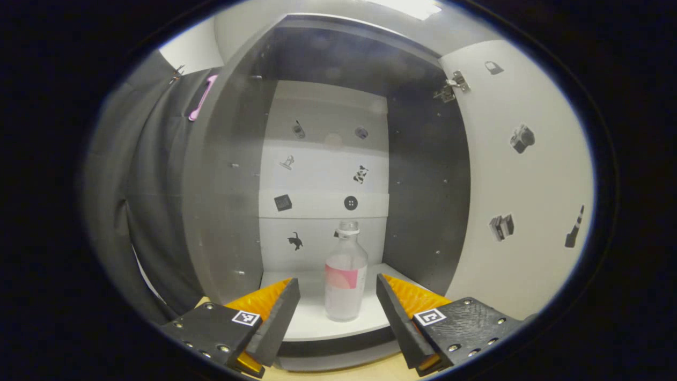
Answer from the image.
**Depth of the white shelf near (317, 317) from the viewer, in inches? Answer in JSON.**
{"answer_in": 8.8}

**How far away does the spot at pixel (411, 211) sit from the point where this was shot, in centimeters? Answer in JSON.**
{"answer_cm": 39.7}

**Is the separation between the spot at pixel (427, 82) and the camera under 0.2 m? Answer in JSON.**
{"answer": false}

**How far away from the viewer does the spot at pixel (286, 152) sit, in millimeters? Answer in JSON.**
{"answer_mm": 418}

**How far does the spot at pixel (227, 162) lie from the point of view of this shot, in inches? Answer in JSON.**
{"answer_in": 6.7}

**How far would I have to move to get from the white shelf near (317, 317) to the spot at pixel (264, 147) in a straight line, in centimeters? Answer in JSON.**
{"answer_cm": 45.1}

